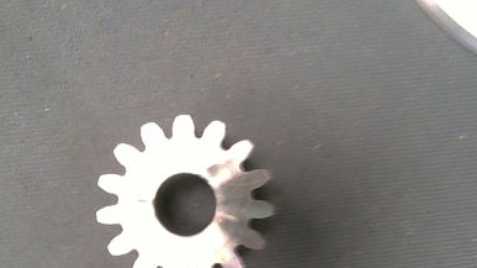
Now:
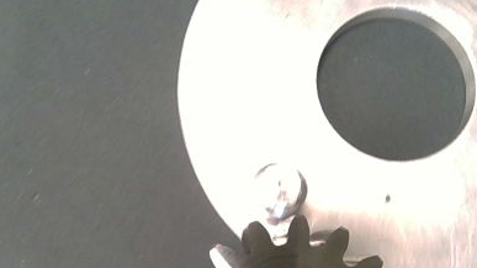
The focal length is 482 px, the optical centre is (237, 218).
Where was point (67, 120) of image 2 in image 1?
out of view
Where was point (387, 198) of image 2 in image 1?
out of view
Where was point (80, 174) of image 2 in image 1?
out of view
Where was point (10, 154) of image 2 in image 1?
out of view
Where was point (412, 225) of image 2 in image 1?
out of view
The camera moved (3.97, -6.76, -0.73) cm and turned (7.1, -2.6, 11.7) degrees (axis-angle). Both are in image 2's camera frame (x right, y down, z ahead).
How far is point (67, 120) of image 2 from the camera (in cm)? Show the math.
Same point in image 1: out of view, so can't triangulate
Depth ≈ 15.5 cm
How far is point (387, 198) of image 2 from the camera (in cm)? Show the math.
Same point in image 1: out of view, so can't triangulate
Depth ≈ 14.8 cm
